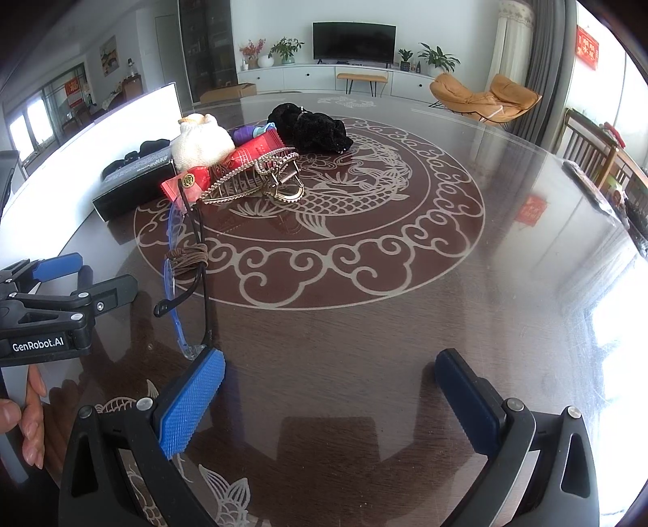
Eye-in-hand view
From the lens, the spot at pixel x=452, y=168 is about 237 mm away.
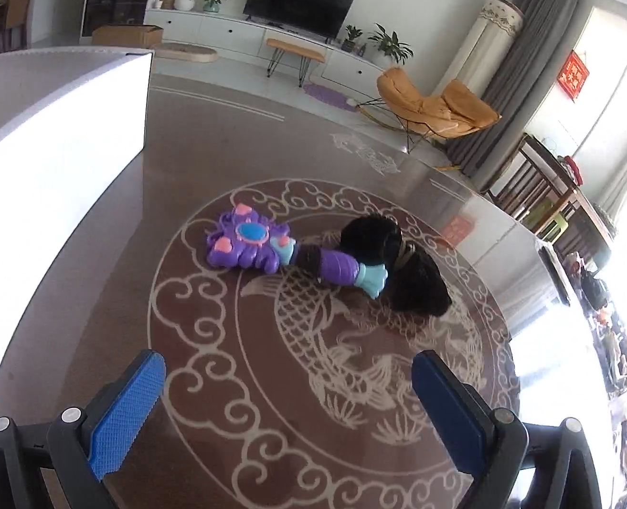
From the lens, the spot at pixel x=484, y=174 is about 2208 mm away.
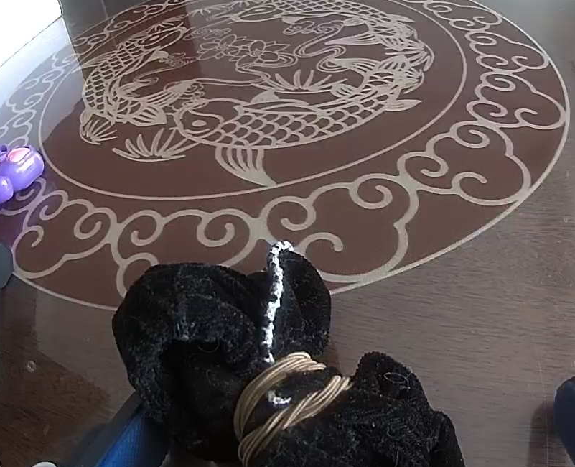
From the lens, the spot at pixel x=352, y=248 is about 147 mm away.
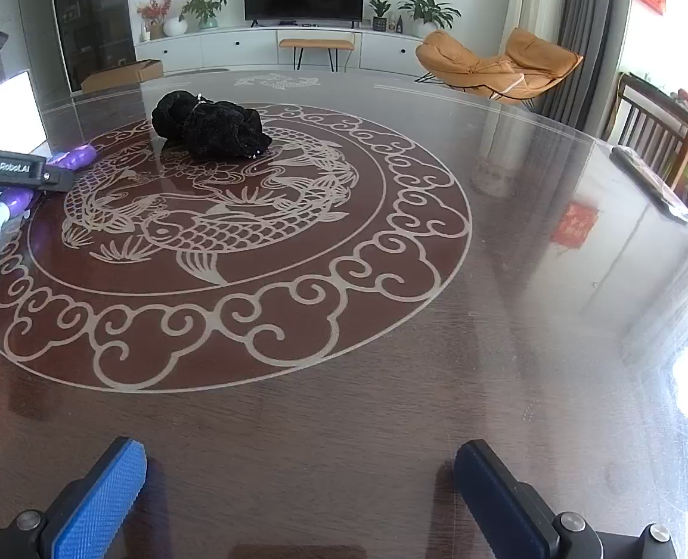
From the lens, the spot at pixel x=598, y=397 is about 138 mm away.
